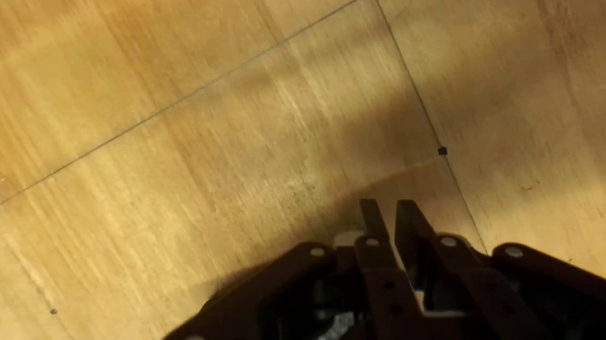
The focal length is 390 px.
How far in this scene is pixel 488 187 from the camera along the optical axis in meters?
0.237

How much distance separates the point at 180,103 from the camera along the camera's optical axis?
25.0cm

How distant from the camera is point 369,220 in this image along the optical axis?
0.140m

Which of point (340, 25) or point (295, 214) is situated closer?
point (340, 25)

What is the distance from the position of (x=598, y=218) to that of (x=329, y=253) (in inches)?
8.22

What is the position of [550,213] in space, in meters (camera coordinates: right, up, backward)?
(0.153, -0.027, -0.235)

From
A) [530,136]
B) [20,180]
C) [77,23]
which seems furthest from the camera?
[20,180]

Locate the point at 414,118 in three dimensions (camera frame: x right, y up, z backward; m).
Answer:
(0.067, 0.031, -0.234)

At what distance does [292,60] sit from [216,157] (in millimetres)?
79

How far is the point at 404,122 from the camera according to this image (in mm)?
235

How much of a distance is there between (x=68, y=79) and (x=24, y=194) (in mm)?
90

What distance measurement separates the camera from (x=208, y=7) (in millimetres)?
235

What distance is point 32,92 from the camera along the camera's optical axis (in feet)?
0.858

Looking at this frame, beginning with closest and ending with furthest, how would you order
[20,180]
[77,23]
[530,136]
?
[530,136] → [77,23] → [20,180]

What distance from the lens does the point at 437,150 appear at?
0.775 feet

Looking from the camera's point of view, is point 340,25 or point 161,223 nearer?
point 340,25

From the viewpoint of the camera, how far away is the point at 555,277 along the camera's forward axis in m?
0.100

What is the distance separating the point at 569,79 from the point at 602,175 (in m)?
0.062

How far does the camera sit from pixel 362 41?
228 millimetres

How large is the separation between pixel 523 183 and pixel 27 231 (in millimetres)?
338

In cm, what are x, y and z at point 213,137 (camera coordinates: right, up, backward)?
(-5.8, 2.1, -25.3)

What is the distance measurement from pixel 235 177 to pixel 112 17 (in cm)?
12.3

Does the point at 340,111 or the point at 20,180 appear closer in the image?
the point at 340,111
